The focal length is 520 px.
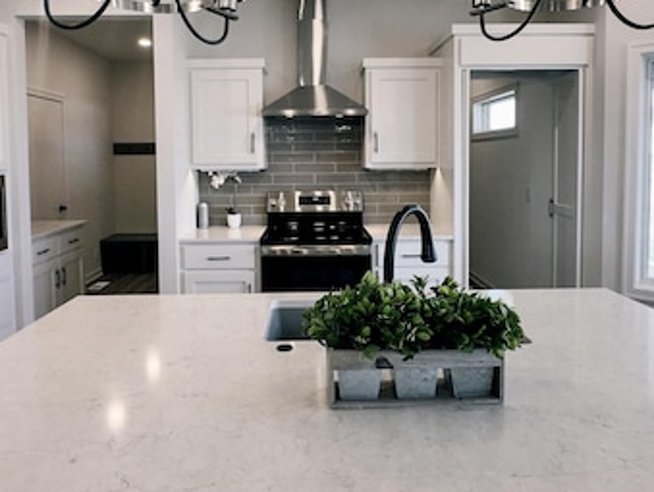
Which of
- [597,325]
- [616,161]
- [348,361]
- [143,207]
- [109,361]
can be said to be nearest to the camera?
[348,361]

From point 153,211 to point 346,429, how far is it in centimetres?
597

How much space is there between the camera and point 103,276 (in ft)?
19.8

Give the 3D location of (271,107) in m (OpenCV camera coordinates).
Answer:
(-0.41, -1.02, 3.64)

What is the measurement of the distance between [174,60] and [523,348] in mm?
2838

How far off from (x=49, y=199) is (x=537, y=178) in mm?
4419

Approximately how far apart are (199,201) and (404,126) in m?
1.69

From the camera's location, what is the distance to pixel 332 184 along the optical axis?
161 inches

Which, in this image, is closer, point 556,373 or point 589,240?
point 556,373

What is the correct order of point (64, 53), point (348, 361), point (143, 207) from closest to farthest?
1. point (348, 361)
2. point (64, 53)
3. point (143, 207)

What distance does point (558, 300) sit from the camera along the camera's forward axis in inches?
79.1

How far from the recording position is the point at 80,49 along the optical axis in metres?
5.25

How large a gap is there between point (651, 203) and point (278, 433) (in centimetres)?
314

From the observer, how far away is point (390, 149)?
377 centimetres

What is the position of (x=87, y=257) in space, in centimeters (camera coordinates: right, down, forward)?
(-263, 9, 567)

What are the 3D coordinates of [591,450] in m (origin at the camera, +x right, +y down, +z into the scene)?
(0.49, 0.37, 1.04)

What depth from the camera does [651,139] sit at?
3233mm

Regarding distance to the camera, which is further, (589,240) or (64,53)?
(64,53)

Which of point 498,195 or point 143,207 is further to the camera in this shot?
point 143,207

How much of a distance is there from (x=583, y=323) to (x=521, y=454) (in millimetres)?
875

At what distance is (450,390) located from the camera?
1.25 metres

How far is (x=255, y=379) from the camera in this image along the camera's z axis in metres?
1.34

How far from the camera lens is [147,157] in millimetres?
6450
